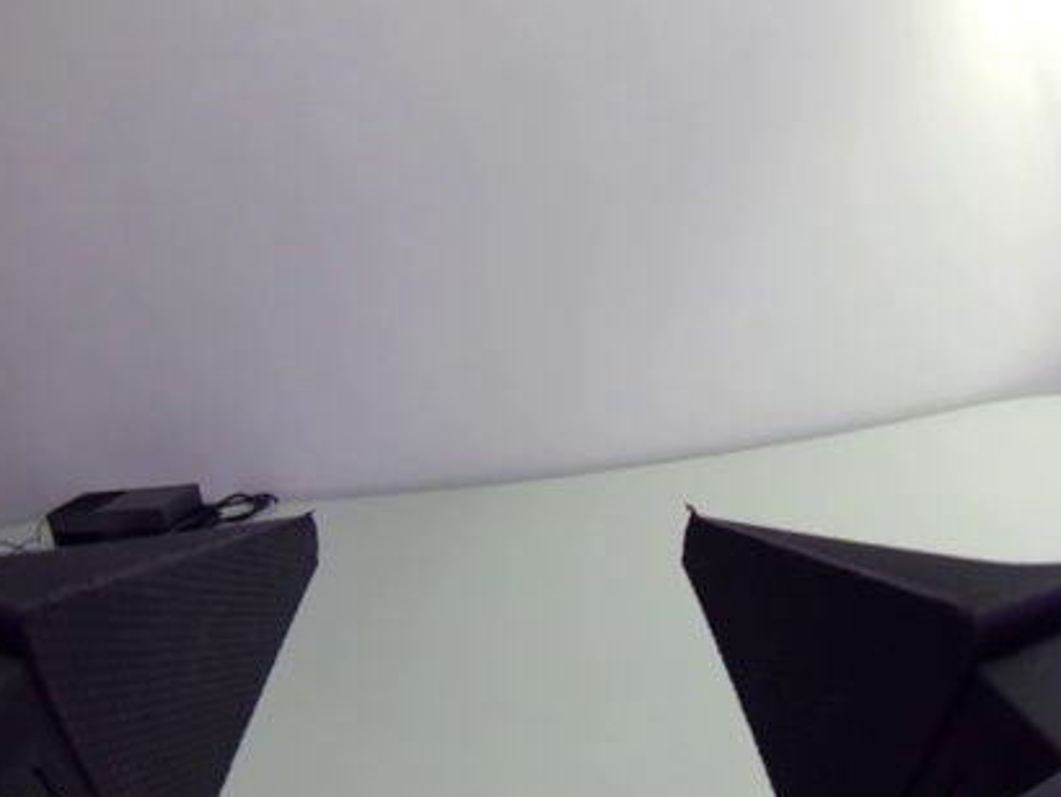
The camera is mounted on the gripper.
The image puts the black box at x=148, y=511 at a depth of 67.3cm.
